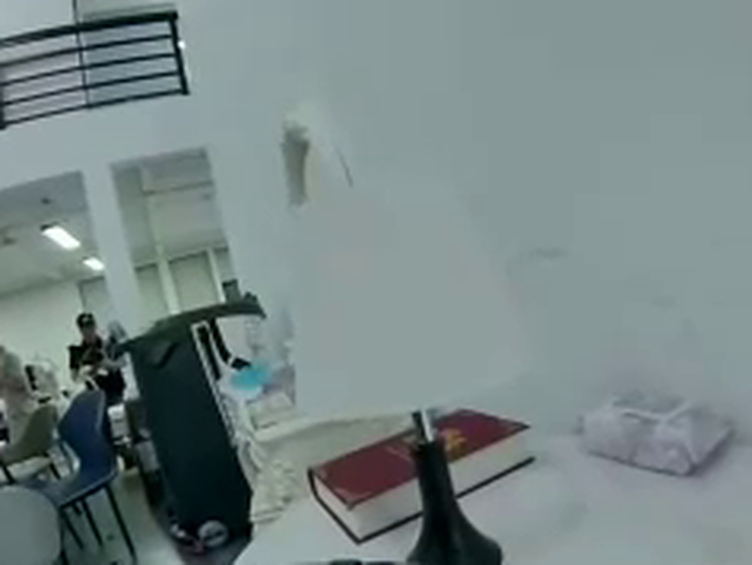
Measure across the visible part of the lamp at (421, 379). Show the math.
Actual size: about 17.2 cm
Endpoints: (299, 379), (512, 379)
Apparent size = 512 - 299 = 213 px
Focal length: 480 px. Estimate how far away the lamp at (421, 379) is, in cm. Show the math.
Distance = focal length * actual size / apparent size = 480 * 17.2 / 213 = 38.8 cm
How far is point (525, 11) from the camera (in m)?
0.63
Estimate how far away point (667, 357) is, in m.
0.59
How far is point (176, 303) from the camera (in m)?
7.05
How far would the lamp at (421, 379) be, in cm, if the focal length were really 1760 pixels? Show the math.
Distance = focal length * actual size / apparent size = 1760 * 17.2 / 213 = 142.1 cm
